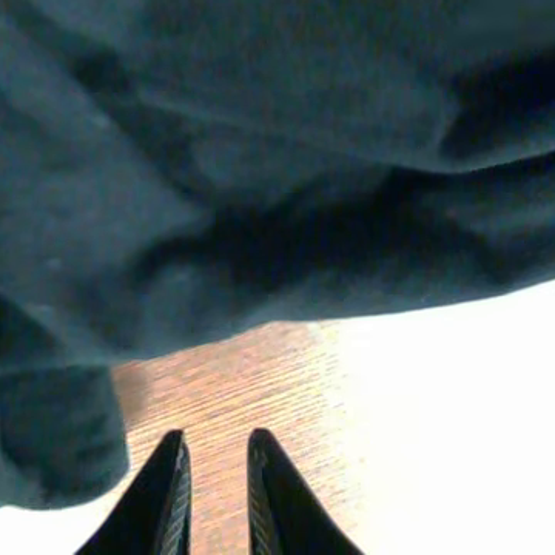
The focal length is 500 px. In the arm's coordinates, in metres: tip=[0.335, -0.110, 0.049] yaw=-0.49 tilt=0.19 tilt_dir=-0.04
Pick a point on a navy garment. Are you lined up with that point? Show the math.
Navy garment: at (62, 185)
Going straight down, the gripper lands at: (192, 343)
Gap right in the picture ≈ -0.029 m
Gap up in the picture ≈ 0.044 m
Picture right, in the arm's axes = (cos(yaw), sin(yaw)) = (cos(-0.49), sin(-0.49)) = (0.882, -0.471)
Picture up, in the arm's axes = (-sin(yaw), cos(yaw)) = (0.471, 0.882)
Move = gap right × picture right + gap up × picture up = -0.029 × (0.882, -0.471) + 0.044 × (0.471, 0.882) = (-0.005, 0.052) m
Goal = tip + move = (0.335, -0.110) + (-0.005, 0.052) = (0.330, -0.058) m
Length of the move = √((-0.005)² + 0.052²) = 0.052 m
Lined up (within 0.02 m)? 0.052 ≥ 0.02, so no
